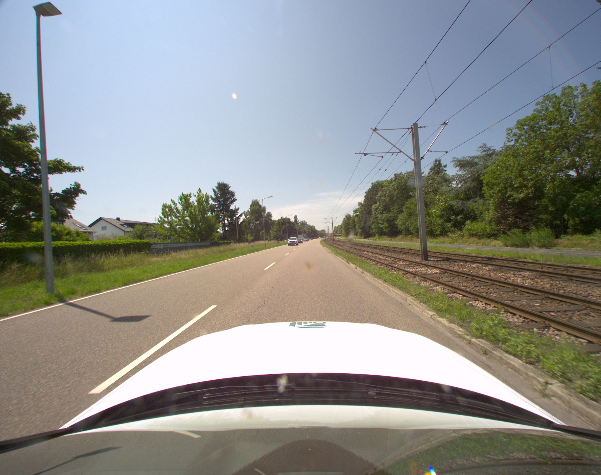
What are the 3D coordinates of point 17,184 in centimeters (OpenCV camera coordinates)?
(-1319, -233, 1032)

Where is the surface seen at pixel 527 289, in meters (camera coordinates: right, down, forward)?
(5.37, 1.26, 5.43)

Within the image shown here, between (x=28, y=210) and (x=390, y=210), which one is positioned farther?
(x=390, y=210)

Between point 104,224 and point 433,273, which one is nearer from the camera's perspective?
point 433,273

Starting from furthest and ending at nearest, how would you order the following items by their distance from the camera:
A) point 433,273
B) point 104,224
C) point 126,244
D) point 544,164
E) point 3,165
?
point 104,224, point 126,244, point 544,164, point 3,165, point 433,273

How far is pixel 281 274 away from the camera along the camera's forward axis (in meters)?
9.38

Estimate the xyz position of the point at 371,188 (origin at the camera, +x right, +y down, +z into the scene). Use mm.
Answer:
(19577, -13784, 65916)

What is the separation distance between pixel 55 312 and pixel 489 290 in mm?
10368

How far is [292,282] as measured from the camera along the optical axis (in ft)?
25.2

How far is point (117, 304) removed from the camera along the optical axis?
18.4 ft

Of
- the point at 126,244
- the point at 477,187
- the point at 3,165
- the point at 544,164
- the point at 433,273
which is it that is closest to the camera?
the point at 433,273

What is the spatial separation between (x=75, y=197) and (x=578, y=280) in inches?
839

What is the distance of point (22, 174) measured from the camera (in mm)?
12064

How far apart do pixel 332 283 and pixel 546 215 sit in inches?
757

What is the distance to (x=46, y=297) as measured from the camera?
19.5 feet

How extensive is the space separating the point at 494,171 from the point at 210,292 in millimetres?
23941

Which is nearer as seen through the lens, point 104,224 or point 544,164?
point 544,164

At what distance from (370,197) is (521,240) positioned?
44528mm

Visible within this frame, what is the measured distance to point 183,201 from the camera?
124 feet

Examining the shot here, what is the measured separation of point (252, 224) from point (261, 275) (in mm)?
63551

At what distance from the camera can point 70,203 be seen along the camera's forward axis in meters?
12.9

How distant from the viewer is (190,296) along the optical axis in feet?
19.8

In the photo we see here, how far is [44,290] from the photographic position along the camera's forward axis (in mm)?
7143
